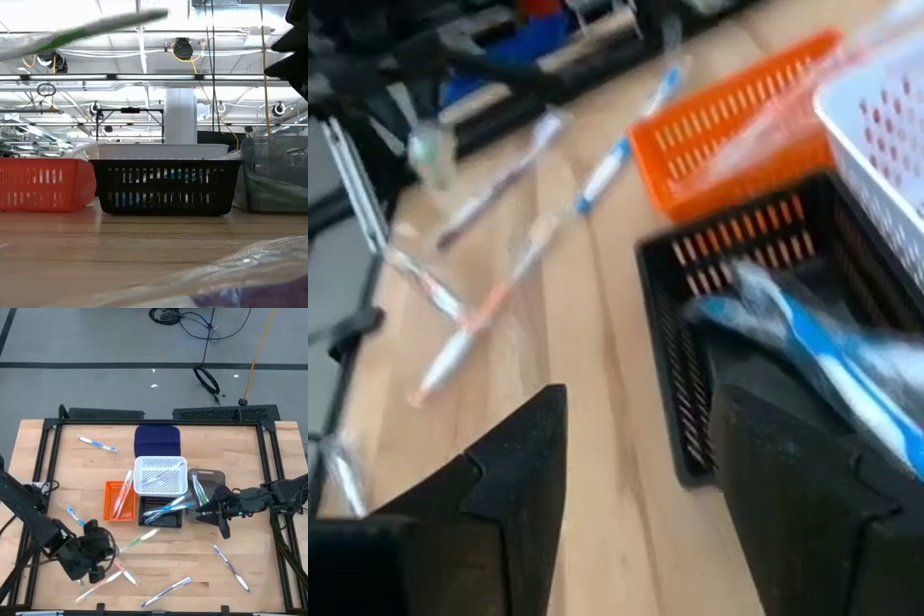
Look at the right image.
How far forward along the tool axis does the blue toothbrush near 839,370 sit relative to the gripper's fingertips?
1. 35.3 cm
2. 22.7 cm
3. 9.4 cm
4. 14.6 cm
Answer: 3.
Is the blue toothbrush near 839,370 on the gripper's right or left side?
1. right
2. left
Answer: 1.
